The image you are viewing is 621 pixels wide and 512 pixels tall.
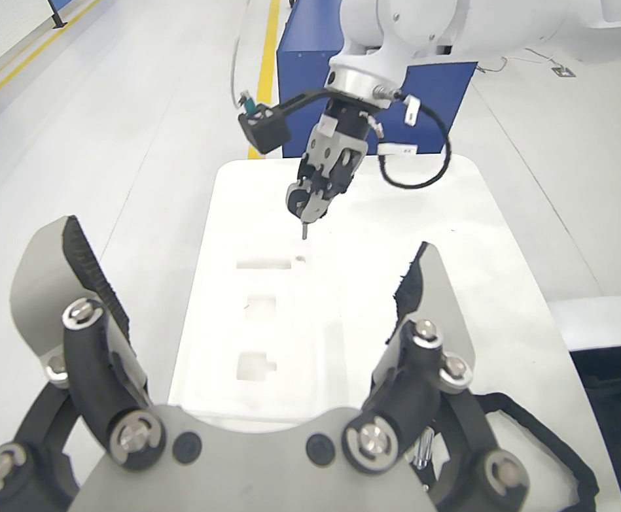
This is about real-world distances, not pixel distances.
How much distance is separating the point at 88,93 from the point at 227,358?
262.7 centimetres

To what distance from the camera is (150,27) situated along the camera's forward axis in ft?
8.872

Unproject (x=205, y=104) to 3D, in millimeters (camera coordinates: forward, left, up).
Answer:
(1934, 693, 1015)

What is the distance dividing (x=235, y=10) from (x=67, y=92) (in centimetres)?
186.7

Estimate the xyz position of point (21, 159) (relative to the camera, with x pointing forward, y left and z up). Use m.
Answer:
(1.620, 1.813, 0.596)

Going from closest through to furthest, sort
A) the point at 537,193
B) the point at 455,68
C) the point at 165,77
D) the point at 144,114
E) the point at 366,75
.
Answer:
the point at 366,75 < the point at 455,68 < the point at 537,193 < the point at 144,114 < the point at 165,77

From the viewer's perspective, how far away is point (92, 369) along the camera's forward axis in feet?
0.226

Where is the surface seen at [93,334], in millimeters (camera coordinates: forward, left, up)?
(74, 56, -21)

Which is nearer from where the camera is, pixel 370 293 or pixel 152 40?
pixel 370 293

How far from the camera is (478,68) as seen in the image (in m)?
2.213

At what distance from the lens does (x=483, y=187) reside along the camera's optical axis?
28.27 inches

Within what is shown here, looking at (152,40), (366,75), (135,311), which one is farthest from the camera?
(152,40)

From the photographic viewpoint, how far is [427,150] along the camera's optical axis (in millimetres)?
812

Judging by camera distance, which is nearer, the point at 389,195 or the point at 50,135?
the point at 389,195

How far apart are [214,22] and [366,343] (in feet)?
11.107

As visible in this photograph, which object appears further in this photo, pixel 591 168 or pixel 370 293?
pixel 591 168

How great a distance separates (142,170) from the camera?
158.6 cm

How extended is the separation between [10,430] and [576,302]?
68.45 inches

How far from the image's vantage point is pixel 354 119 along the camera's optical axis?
0.330 metres

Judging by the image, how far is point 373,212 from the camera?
67.2 cm

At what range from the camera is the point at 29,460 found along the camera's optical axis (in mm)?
60

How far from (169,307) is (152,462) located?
124.7cm

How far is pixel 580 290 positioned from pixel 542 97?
138.1 centimetres
